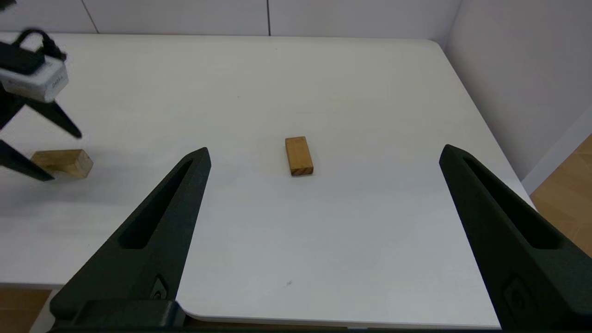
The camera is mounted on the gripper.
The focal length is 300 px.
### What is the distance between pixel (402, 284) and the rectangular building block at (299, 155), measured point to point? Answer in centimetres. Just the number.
19.6

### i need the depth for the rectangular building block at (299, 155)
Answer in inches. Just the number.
15.7

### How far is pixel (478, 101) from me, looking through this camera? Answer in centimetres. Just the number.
54.9

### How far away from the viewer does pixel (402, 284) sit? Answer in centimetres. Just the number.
29.7

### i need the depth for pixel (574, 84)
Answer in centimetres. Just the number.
35.8

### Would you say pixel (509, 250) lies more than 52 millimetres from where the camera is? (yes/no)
Yes

